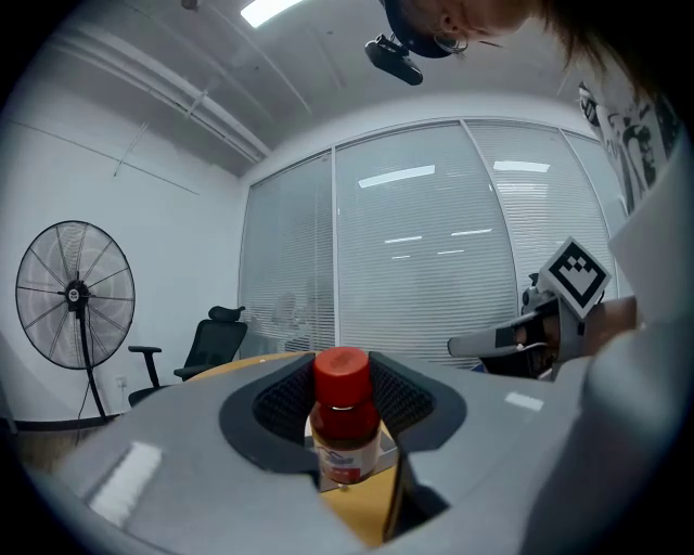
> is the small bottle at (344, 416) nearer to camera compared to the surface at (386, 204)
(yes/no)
yes
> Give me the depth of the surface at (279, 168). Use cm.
142.7
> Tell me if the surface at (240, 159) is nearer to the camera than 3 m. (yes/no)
yes
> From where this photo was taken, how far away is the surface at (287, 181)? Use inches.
55.0
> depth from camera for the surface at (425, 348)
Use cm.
83.7
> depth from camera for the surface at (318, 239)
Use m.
1.186
